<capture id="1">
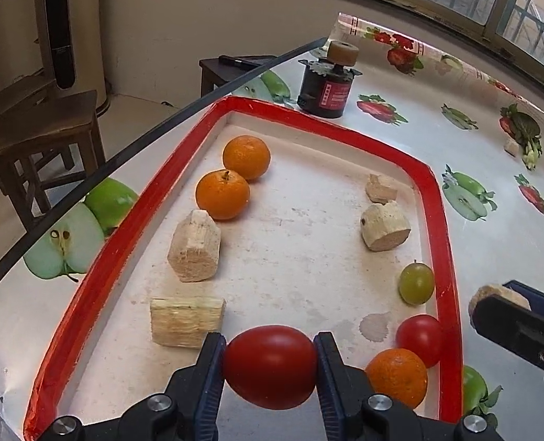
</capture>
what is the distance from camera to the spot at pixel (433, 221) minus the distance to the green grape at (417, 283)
5.2 cm.
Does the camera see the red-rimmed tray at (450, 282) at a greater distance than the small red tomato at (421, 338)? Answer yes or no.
Yes.
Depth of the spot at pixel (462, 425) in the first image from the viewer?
5.9 cm.
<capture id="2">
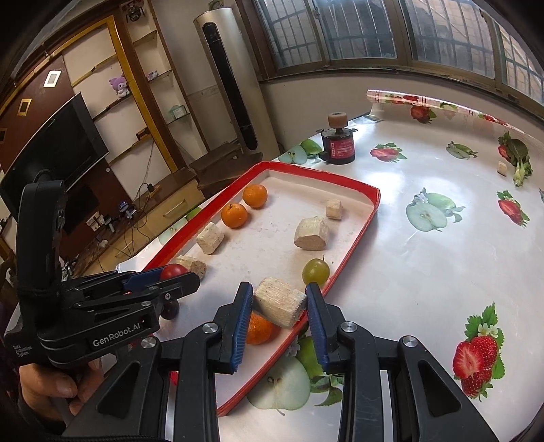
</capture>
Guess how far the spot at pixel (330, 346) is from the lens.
7.2 cm.
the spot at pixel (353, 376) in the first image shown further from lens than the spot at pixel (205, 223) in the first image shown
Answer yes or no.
No.
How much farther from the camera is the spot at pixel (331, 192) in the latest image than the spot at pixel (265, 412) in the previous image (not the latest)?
14.7 cm.
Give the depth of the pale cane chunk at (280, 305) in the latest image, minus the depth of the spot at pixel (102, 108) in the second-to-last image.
-161.1 cm.
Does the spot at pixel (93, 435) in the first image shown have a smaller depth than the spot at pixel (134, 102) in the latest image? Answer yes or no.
Yes.
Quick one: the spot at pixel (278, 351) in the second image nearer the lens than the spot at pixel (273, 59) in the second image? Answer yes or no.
Yes.
